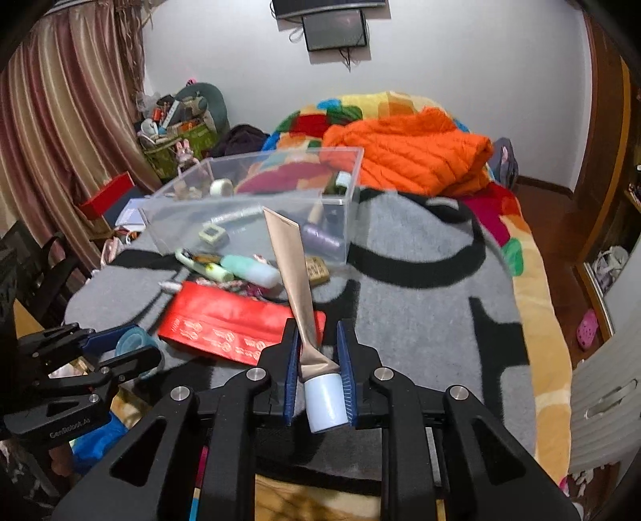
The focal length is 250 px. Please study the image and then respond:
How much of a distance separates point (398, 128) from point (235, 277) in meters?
0.612

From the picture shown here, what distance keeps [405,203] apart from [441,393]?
26.0 cm

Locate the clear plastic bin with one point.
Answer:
(257, 209)

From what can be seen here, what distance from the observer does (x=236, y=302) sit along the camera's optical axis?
0.607 feet

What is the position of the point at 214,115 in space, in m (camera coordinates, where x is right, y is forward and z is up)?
(-0.783, 1.551, 1.169)

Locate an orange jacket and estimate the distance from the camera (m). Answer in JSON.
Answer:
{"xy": [409, 156], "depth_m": 0.497}

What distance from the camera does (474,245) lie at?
233 millimetres

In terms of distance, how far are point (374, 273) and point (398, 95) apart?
2.945 feet

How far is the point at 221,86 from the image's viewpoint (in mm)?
1490

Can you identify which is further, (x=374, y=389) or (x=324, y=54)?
(x=324, y=54)

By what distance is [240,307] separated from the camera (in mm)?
183

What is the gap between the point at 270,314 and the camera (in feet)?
0.600

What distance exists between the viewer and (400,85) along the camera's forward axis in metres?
1.291

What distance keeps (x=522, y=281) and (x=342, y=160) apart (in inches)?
15.49

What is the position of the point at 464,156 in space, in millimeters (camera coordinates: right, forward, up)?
(336, 443, 246)

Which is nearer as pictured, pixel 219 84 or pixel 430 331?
pixel 430 331

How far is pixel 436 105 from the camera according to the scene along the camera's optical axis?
0.760m

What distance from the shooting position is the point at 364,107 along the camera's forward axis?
80.5 centimetres

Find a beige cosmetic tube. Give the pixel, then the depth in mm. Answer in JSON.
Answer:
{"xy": [295, 277], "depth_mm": 119}
